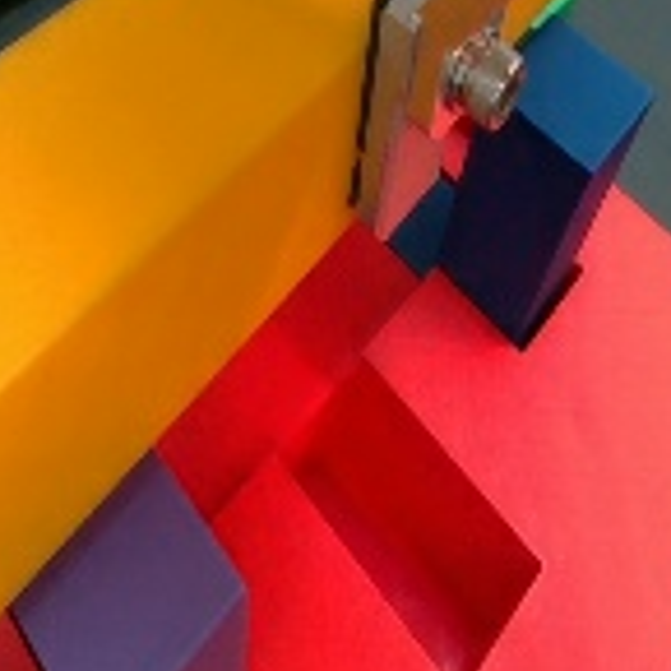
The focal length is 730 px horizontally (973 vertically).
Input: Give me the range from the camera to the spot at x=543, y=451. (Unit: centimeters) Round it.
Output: 20
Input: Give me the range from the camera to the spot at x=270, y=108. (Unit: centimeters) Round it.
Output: 10
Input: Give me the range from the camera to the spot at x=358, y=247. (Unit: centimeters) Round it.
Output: 23
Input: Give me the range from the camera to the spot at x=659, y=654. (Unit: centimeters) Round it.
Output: 18
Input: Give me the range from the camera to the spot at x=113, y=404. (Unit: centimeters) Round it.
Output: 10
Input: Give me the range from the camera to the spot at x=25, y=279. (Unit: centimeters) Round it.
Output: 9
